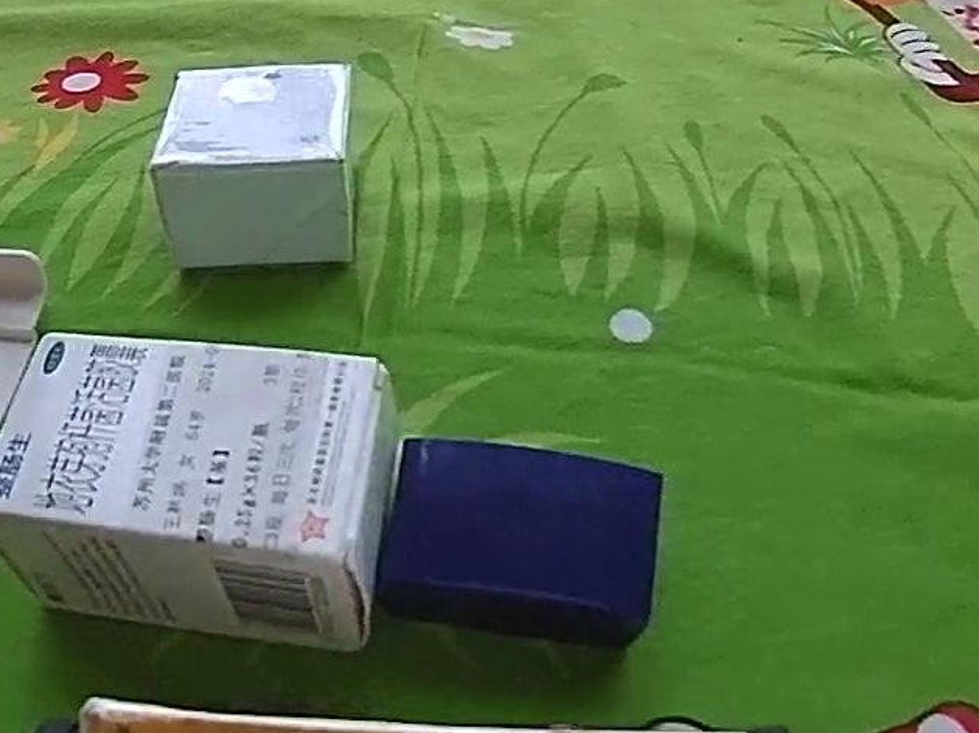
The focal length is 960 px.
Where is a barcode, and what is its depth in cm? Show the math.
Position in the image: (269, 595)
Endpoints: (221, 588), (316, 603)
Apparent size = sqrt((316 - 221)^2 + (603 - 588)^2) = 96 px
Physical size ≈ 1.7 cm
Distance = focal length * physical size / apparent size = 960 * 1.7 / 96 = 17.0 cm
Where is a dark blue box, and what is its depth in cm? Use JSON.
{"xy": [512, 539], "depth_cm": 16.6}
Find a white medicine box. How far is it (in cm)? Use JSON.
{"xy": [252, 182], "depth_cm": 20.7}
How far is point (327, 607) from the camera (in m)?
0.16
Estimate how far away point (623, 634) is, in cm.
17.0
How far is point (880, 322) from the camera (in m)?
0.22
